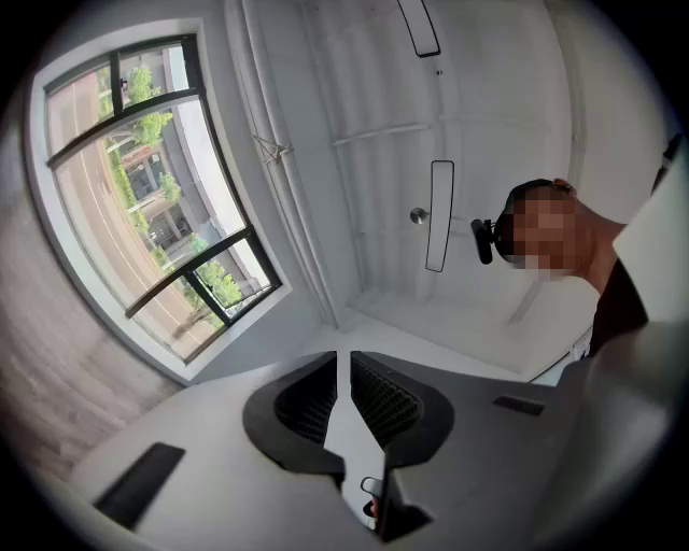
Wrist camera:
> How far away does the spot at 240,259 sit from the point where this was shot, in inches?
67.4
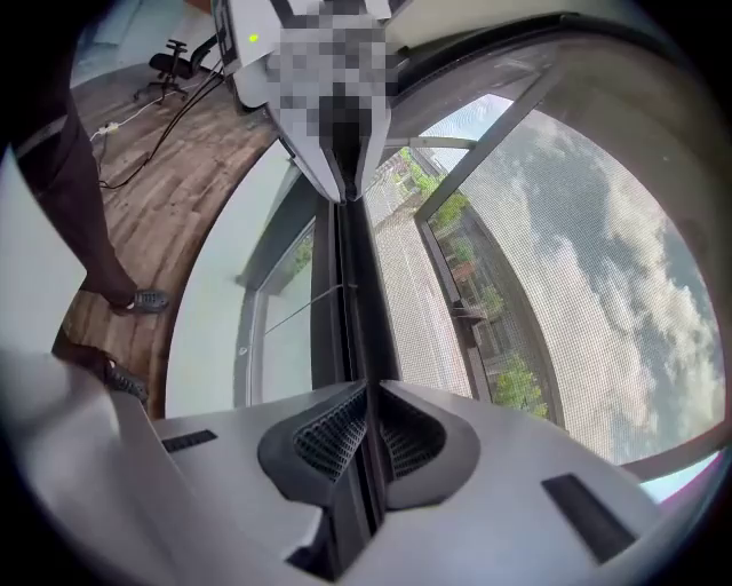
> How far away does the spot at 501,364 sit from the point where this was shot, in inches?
12.1
